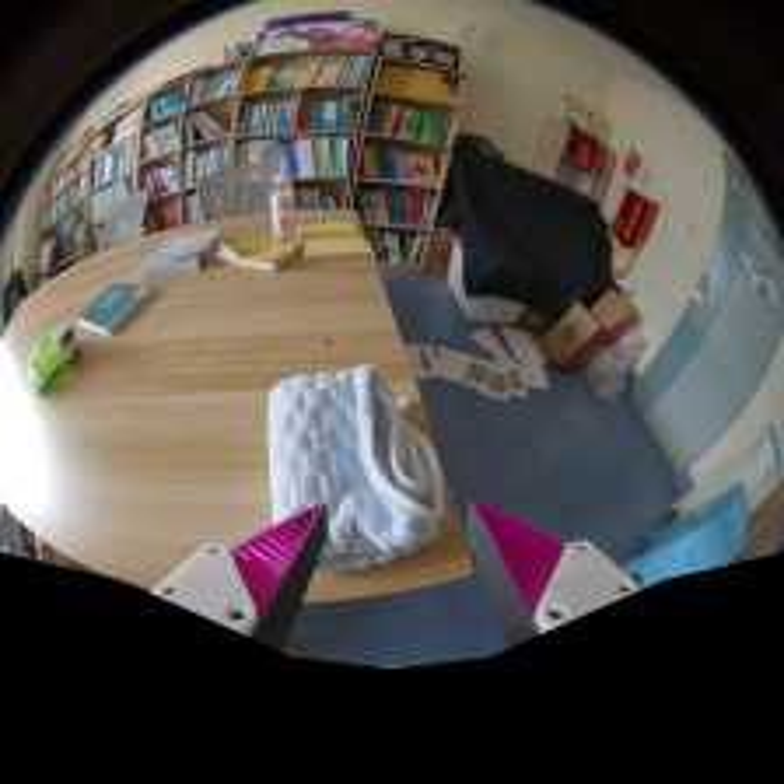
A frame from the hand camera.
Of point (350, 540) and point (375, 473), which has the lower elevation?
point (350, 540)
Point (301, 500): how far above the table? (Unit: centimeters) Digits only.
6.3
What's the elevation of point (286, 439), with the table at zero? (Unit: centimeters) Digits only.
6.6
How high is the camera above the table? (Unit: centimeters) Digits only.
34.3
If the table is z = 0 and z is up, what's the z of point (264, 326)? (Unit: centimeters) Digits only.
0.0
